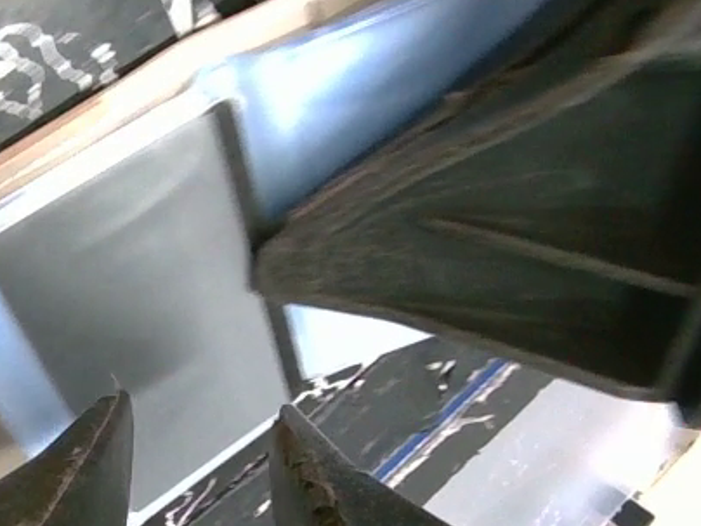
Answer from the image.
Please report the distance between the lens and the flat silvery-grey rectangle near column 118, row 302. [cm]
Maybe 14.3cm.
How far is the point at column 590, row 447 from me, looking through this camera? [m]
I'd estimate 0.519m.
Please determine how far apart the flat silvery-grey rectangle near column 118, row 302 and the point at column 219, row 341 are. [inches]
My estimate is 1.2in.
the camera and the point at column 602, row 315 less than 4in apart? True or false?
false
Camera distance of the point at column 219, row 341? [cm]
Approximately 16.7cm.
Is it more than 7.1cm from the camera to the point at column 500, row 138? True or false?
true
